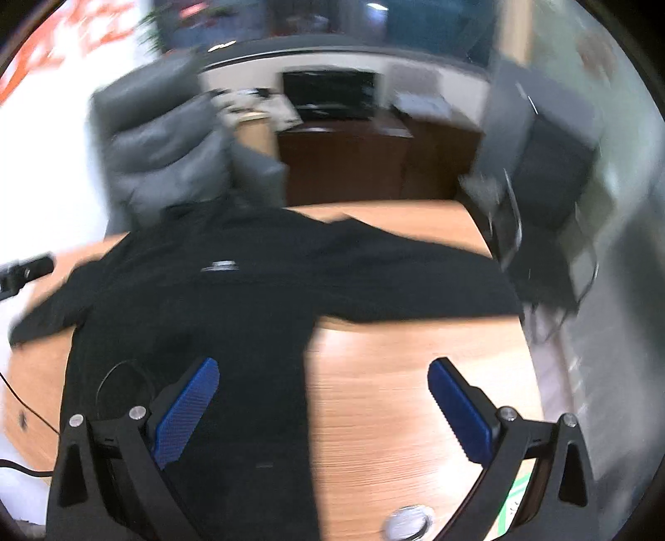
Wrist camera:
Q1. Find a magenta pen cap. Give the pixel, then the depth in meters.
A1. I can't find the magenta pen cap in this picture.

